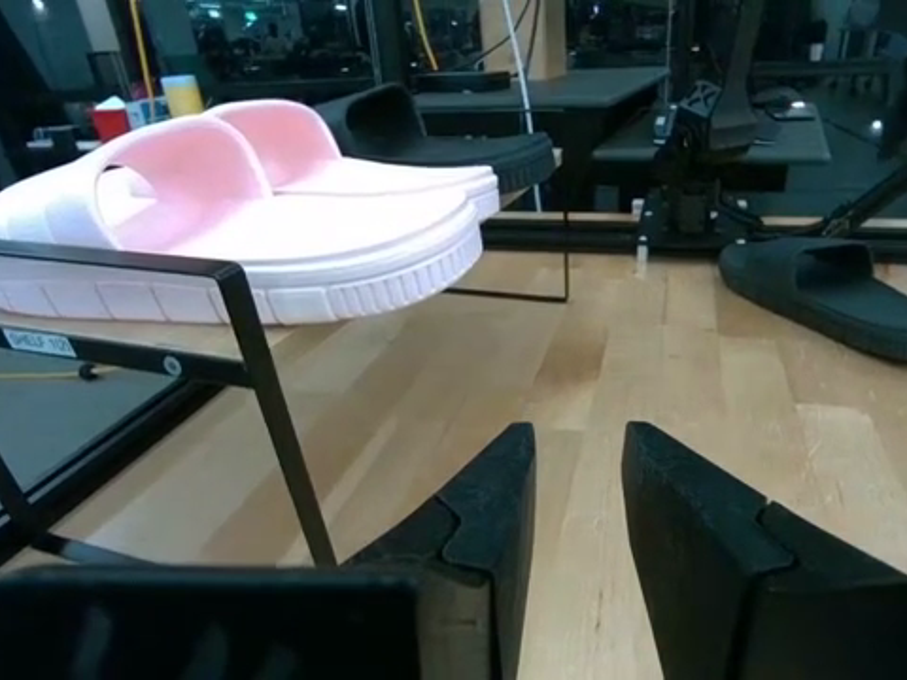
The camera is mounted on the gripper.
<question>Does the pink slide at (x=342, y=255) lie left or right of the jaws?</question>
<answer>left</answer>
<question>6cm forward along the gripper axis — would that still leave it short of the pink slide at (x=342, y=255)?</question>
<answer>yes</answer>
